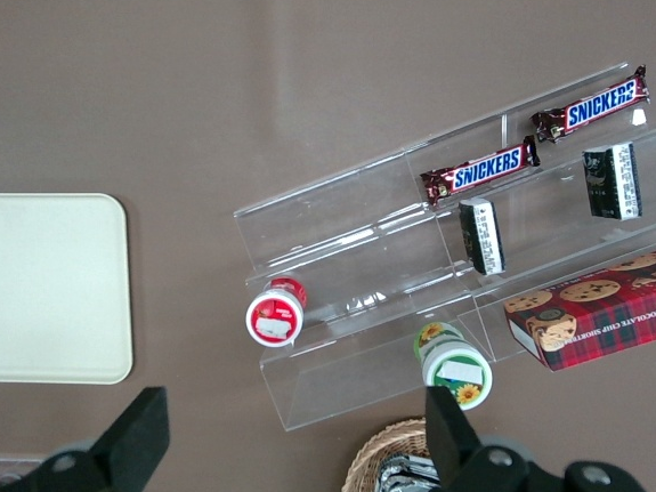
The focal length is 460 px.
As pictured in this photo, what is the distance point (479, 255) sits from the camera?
17.51 inches

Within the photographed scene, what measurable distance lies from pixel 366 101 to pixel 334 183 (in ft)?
0.358

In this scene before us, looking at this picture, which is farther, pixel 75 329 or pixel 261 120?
pixel 75 329

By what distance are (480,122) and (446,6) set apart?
0.144m

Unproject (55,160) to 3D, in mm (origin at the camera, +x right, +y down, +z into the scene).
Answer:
(-352, -111, 587)

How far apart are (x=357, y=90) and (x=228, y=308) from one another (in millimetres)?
326

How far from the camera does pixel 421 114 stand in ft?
1.823

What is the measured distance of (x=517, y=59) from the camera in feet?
1.781

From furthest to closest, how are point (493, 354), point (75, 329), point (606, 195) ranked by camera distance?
point (75, 329) > point (493, 354) > point (606, 195)

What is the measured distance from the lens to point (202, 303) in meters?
0.603

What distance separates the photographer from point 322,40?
54.9cm

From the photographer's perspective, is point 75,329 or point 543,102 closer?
point 543,102

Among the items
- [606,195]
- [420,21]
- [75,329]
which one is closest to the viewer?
[606,195]

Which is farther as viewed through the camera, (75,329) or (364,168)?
(75,329)

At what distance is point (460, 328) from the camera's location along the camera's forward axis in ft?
1.381

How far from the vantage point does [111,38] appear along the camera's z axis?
1.844 feet

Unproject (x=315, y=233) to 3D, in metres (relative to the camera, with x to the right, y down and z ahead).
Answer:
(-0.016, -0.016, 0.581)

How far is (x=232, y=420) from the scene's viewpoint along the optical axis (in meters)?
0.627

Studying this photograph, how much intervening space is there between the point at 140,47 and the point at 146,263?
27.2 centimetres

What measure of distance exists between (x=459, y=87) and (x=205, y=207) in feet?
1.150

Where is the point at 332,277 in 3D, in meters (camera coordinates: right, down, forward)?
(0.006, 0.041, 0.589)

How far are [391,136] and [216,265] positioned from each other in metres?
0.280

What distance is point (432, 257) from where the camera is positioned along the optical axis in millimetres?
585
